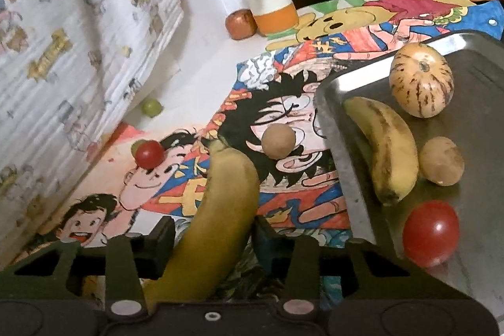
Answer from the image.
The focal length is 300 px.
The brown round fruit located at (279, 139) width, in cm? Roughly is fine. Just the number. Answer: 3
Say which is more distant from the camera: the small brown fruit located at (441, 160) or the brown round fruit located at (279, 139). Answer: brown round fruit
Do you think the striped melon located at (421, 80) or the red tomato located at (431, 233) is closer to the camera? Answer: red tomato
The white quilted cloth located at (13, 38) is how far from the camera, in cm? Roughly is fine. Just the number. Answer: 24
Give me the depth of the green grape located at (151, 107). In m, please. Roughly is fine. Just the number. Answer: 0.42
